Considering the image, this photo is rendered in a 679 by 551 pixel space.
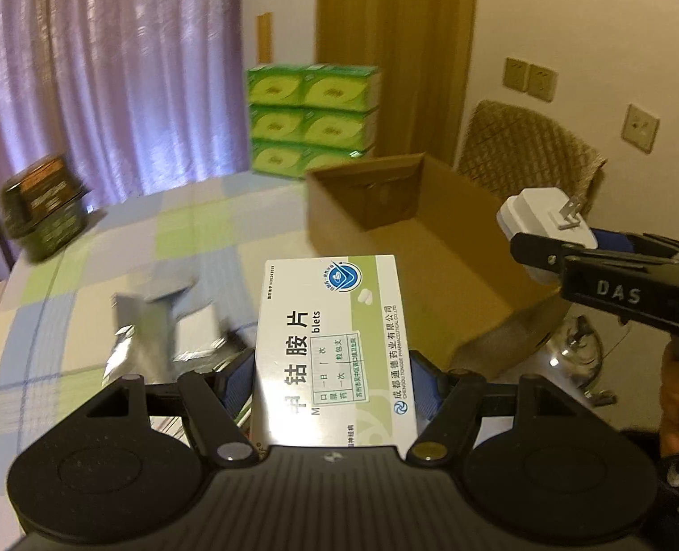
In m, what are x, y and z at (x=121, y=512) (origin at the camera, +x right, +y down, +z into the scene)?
(-0.036, 0.040, 0.036)

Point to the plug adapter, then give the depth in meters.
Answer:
(543, 218), 0.182 meters

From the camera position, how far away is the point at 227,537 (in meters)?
0.037

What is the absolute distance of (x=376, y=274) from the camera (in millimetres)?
168

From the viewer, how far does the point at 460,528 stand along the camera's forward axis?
0.039 m

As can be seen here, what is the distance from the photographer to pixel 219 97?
1292 mm

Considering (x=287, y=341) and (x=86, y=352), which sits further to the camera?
(x=86, y=352)

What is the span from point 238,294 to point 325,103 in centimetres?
39.9

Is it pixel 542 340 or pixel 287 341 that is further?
pixel 542 340

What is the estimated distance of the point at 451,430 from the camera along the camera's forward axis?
6.8 centimetres

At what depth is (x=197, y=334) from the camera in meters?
0.350

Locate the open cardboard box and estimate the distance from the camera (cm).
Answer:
(429, 240), 55.8 cm

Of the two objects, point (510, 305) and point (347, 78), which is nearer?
point (510, 305)

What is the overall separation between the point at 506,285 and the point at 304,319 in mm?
377

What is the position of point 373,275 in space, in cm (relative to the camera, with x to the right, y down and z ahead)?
(1.7, 0.0, 16.8)

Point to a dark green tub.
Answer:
(43, 204)

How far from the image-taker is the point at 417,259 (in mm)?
519

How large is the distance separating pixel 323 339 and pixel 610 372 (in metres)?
0.870

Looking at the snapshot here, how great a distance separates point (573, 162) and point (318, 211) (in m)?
0.611

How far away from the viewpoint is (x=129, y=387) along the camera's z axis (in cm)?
7.7

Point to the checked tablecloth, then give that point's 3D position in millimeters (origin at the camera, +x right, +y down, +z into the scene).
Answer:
[131,240], at (-388, -67, 533)
